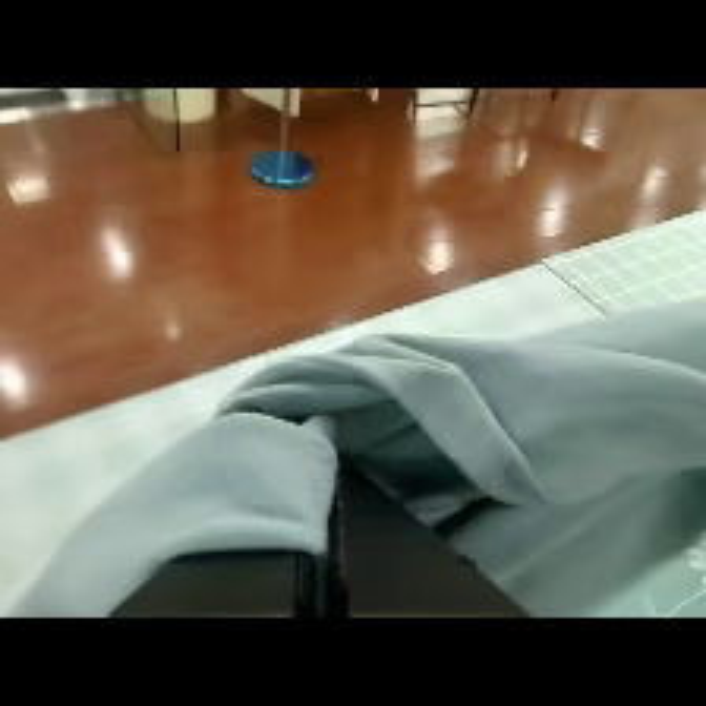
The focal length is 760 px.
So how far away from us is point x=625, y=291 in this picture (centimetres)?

approximately 107.5 cm

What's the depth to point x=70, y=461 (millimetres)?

approximately 774 mm

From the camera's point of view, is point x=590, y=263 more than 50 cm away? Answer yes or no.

yes

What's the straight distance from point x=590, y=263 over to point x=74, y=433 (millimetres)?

approximately 764 mm

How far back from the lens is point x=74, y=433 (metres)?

approximately 0.800 m

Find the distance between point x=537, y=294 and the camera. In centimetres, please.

approximately 104.7 cm

